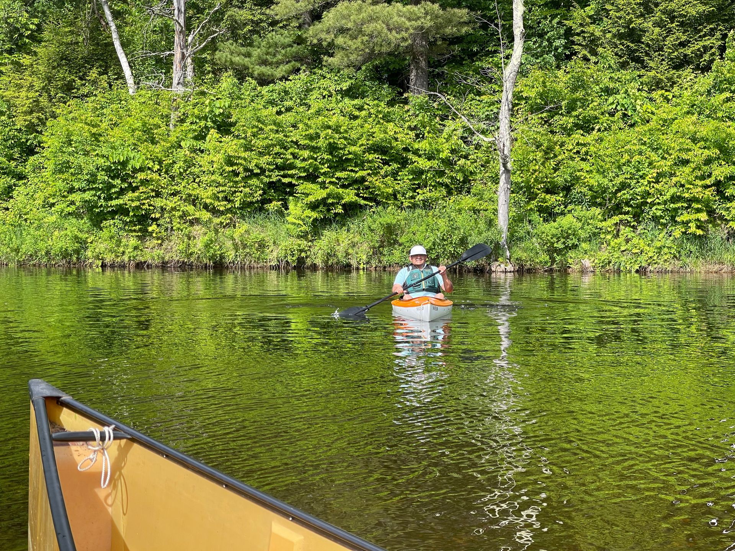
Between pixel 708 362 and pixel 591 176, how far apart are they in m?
19.7

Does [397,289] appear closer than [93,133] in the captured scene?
Yes

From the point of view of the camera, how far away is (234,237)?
2866 centimetres

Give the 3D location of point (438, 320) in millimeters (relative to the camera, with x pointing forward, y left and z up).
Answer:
(14055, -1288, -811)

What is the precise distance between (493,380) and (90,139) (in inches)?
1071

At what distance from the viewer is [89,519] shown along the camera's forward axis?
13.3 ft

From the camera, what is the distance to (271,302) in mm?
16719

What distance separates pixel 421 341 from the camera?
38.8ft

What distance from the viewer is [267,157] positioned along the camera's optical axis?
1192 inches

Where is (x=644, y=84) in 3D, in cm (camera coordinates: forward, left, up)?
(3231, -1147, 793)

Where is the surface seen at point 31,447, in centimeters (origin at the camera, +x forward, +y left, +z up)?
(409, 176, -90)

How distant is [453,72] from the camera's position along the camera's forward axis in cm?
3322

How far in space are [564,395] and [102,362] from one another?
5.64 meters

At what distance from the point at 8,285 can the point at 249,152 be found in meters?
11.5

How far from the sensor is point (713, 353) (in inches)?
409

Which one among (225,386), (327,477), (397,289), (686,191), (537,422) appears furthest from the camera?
(686,191)

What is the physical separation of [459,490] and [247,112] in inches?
1074

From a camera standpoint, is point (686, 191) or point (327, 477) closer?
point (327, 477)

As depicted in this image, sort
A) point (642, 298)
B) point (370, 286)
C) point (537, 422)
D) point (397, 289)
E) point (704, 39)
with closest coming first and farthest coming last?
point (537, 422), point (397, 289), point (642, 298), point (370, 286), point (704, 39)

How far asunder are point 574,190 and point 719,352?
19.6 m

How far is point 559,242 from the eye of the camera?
26.7 metres

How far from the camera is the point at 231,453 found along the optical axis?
20.0 feet

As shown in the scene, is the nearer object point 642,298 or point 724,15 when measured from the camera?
point 642,298
